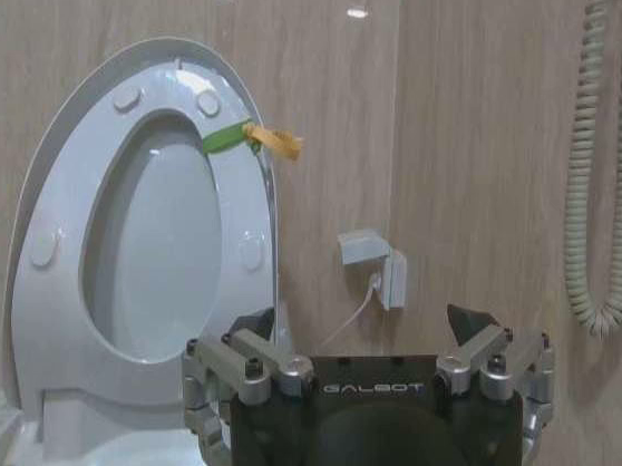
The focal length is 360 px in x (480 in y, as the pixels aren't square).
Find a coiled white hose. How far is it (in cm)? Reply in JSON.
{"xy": [602, 319], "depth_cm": 31.3}
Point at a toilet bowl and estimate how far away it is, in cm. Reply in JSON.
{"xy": [143, 245], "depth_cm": 61.0}
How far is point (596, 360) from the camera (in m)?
0.346
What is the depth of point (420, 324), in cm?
76.6
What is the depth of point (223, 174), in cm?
59.1
